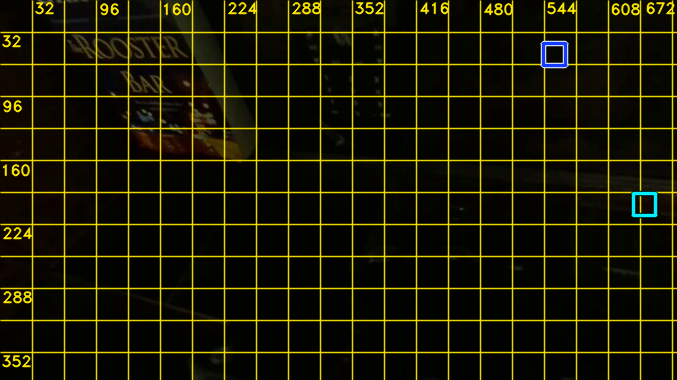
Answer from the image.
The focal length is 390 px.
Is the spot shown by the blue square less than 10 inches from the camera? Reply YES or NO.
YES

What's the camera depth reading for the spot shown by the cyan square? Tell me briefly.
The camera is 9.0 inches from the spot shown by the cyan square.

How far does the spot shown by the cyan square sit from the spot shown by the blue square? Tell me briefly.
4.5 inches or so.

